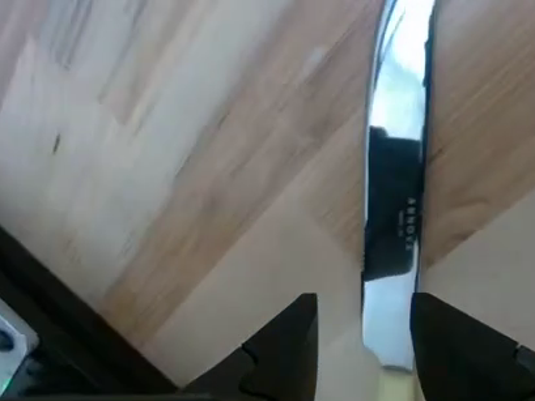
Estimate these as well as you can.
What's the approach distance from the fingertips to the knife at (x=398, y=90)?
[a] 11 millimeters
[b] 23 millimeters
[a]
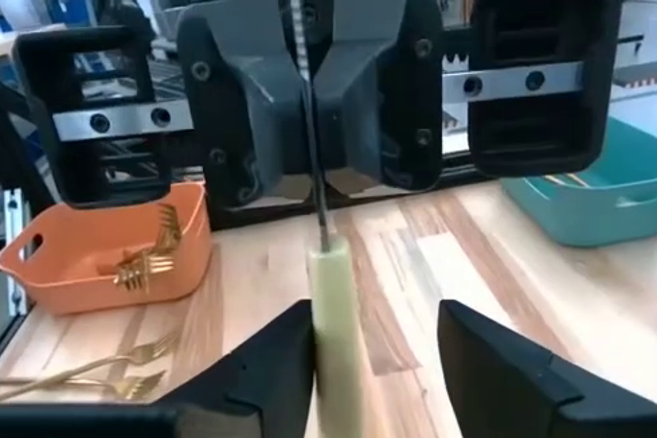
What's the approach distance from the fingertips to the gold fork at (x=145, y=354)?
[a] 40 millimeters
[b] 137 millimeters
[c] 74 millimeters
[d] 256 millimeters
[d]
